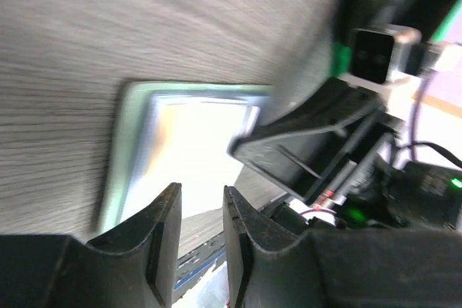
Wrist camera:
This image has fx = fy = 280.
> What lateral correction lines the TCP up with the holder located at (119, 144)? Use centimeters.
4.0 cm to the left
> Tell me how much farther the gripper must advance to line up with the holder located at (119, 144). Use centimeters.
1.1 cm
